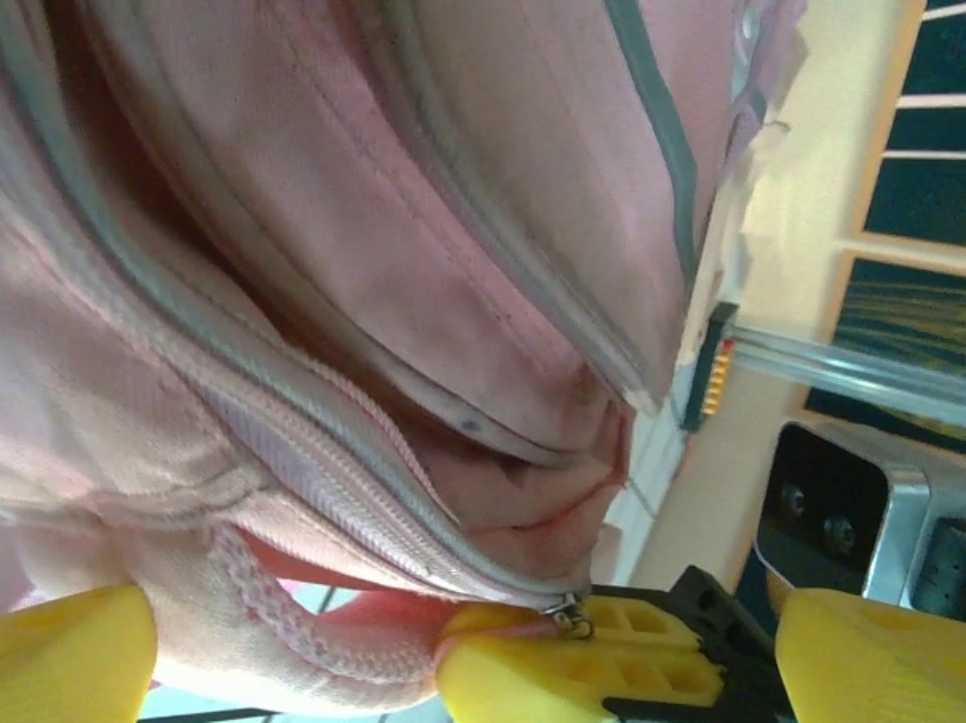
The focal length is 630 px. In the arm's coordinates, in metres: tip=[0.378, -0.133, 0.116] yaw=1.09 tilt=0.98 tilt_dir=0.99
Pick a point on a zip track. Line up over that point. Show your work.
Zip track: pixel (360, 489)
Going straight down, the gripper lands at: (368, 565)
Gap right in the image ≈ -0.001 m
Gap up in the image ≈ 0.017 m
Image right, in the arm's axes = (cos(yaw), sin(yaw)) = (cos(1.09), sin(1.09)) = (0.462, 0.887)
Image up, in the arm's axes = (-sin(yaw), cos(yaw)) = (-0.887, 0.462)
Move = gap right × image right + gap up × image up = -0.001 × (0.462, 0.887) + 0.017 × (-0.887, 0.462) = (-0.016, 0.007) m
Goal = tip + move = (0.378, -0.133) + (-0.016, 0.007) = (0.362, -0.126) m
Length of the move = √((-0.016)² + 0.007²) = 0.017 m
Lined up already (within 0.02 m)? 0.017 < 0.02, so yes
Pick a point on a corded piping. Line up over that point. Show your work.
Corded piping: pixel (288, 639)
Going straight down, the gripper lands at: (368, 565)
Gap right in the image ≈ -0.009 m
Gap up in the image ≈ -0.019 m
Image right, in the arm's axes = (cos(yaw), sin(yaw)) = (cos(1.09), sin(1.09)) = (0.462, 0.887)
Image up, in the arm's axes = (-sin(yaw), cos(yaw)) = (-0.887, 0.462)
Move = gap right × image right + gap up × image up = -0.009 × (0.462, 0.887) + (-0.019) × (-0.887, 0.462) = (0.013, -0.017) m
Goal = tip + move = (0.378, -0.133) + (0.013, -0.017) = (0.391, -0.150) m
Length of the move = √(0.013² + (-0.017)²) = 0.021 m
Lined up already (within 0.02 m)? 0.021 ≥ 0.02, so no
